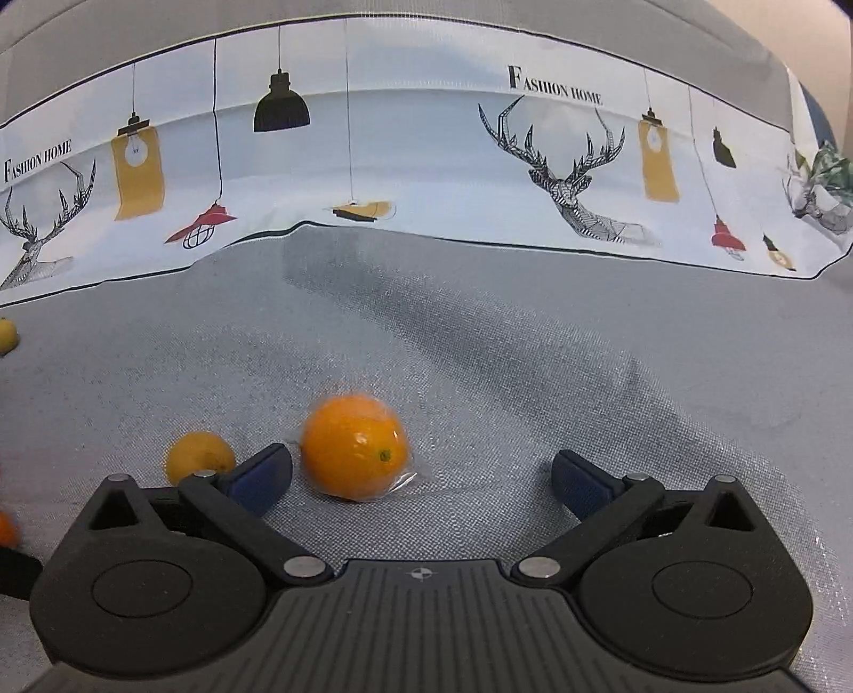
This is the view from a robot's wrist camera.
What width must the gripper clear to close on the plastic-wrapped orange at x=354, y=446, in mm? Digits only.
36
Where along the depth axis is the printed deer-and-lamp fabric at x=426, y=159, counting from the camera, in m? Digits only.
0.360
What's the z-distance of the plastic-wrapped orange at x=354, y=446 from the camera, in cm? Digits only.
12.1
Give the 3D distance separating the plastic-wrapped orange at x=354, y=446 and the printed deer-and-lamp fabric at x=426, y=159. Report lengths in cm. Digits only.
32.8
